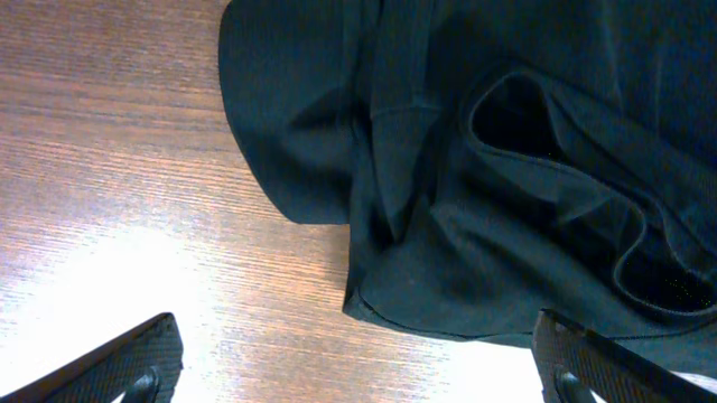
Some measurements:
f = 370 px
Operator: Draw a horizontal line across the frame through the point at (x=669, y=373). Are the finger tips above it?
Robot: yep
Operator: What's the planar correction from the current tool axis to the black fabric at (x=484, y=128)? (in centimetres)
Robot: right: 5.0 centimeters, up: 3.5 centimeters
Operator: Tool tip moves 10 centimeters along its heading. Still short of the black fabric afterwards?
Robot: nope
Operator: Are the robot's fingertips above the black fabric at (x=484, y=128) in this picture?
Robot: nope
